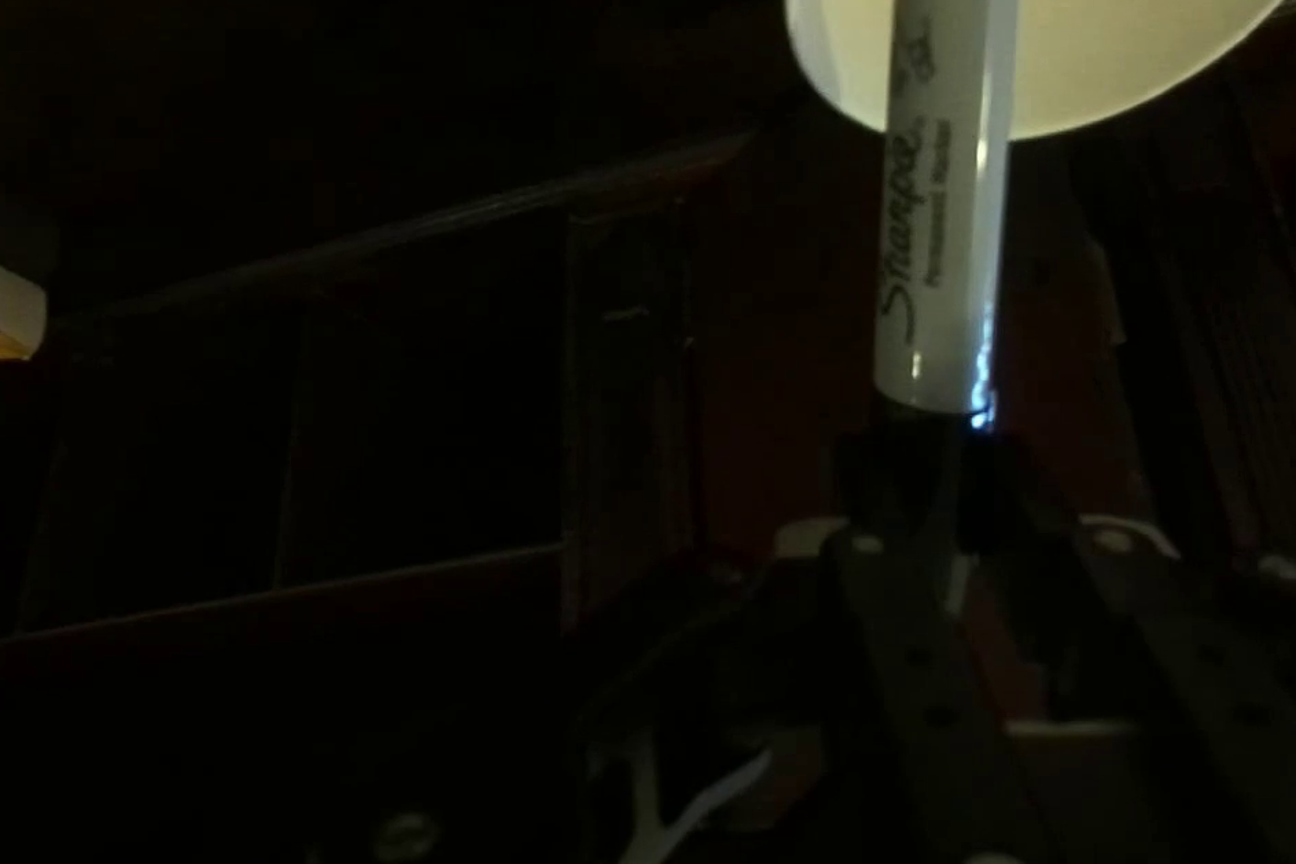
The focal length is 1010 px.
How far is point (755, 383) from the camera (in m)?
0.34
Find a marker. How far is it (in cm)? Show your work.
Position in the image: (952, 151)
Opposite edges: (886, 139), (1008, 147)
Size in pixels = sqrt((1008 - 886)^2 + (147 - 139)^2) = 122 px
Physical size ≈ 1.7 cm
Distance = focal length * physical size / size in pixels = 1010 * 1.7 / 122 = 14.1 cm
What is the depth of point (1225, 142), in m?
0.34
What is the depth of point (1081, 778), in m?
0.09
